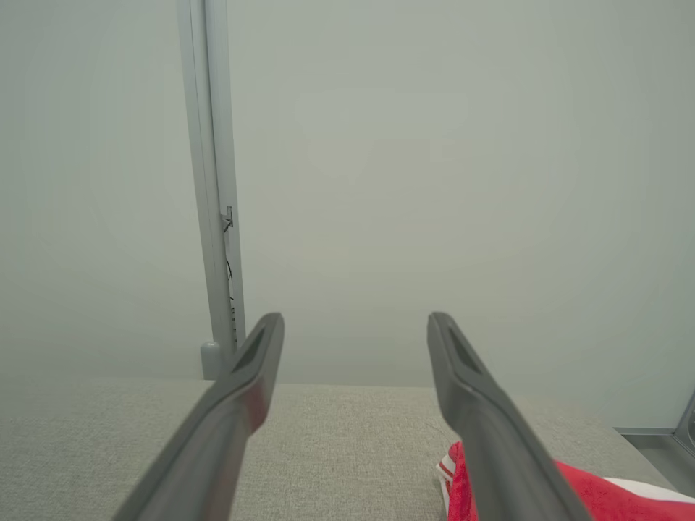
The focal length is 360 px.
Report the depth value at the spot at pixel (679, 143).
57.9 cm, roughly.

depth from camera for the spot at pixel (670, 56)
It's 54.3 cm away.

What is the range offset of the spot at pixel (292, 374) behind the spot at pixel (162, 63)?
Roughly 16.3 cm.

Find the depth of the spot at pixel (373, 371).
71.0 cm or so.

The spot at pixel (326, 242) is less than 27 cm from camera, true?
No.

